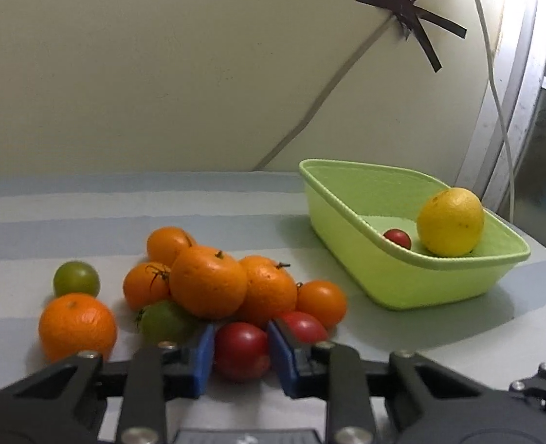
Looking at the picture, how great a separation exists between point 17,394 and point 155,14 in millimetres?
365

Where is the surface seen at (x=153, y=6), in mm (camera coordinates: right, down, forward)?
(-117, -224, 311)

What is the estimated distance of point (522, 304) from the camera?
272mm

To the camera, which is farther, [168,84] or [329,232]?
[168,84]

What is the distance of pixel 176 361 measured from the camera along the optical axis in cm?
10.0

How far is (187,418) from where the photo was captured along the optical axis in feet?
0.45

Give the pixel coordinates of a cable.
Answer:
(315,110)

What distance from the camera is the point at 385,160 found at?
0.54 meters

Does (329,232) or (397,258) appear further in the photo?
(329,232)

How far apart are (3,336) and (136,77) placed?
0.29 m

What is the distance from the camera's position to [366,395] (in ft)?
0.24

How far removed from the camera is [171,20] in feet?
1.07

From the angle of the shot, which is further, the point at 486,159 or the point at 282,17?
the point at 486,159

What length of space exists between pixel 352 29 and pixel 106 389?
0.46 meters

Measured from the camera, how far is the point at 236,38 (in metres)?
0.36

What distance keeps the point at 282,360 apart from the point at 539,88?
0.68 metres

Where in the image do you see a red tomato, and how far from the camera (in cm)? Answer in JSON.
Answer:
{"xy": [241, 351], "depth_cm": 14.9}

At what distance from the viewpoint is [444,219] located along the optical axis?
0.28 m

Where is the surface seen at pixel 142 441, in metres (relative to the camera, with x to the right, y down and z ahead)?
(-0.024, 0.041, 0.056)
